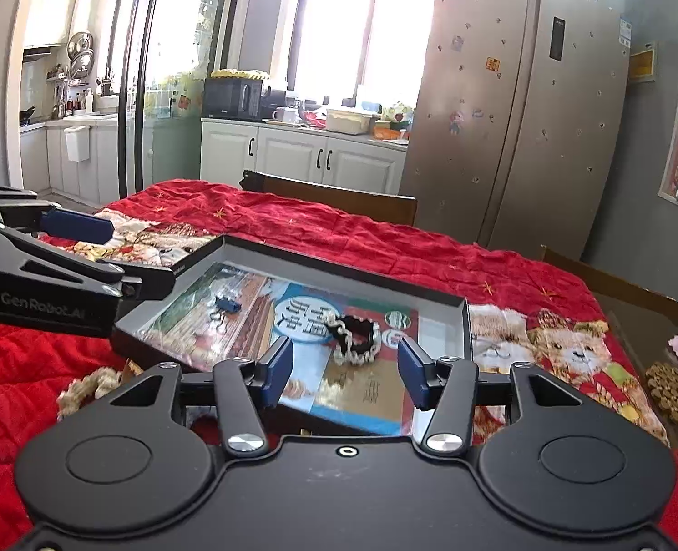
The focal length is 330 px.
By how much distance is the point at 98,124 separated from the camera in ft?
6.55

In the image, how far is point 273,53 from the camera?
197.4 cm

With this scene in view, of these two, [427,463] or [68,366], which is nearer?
[427,463]

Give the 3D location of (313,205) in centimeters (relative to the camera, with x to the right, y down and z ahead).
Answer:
(-4.9, -13.5, 65.2)

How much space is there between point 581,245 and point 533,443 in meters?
1.61

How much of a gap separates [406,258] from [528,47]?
119.3 centimetres

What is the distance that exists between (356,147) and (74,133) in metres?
2.35

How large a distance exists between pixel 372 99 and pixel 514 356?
2040 mm

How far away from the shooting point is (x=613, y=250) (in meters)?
1.08

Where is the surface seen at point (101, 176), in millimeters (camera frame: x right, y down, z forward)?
(-1924, -774, 2164)

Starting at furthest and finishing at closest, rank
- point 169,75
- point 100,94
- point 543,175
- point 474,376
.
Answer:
point 100,94 > point 169,75 > point 543,175 > point 474,376

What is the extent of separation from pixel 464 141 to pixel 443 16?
556 mm

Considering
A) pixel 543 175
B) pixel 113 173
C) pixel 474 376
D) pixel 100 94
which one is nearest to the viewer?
pixel 474 376

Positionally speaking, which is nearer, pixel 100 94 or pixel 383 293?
pixel 383 293

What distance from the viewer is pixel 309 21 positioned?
1.91 m

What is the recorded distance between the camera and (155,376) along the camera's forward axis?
77mm

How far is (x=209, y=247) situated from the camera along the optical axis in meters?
0.41

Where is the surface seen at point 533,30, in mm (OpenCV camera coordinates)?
(792, -990, 934)

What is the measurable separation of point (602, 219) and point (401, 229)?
1.23m

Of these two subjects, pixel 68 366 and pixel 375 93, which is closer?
pixel 68 366

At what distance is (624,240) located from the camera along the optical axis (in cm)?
100.5

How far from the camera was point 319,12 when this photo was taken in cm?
185.3

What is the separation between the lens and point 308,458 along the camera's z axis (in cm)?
5.4
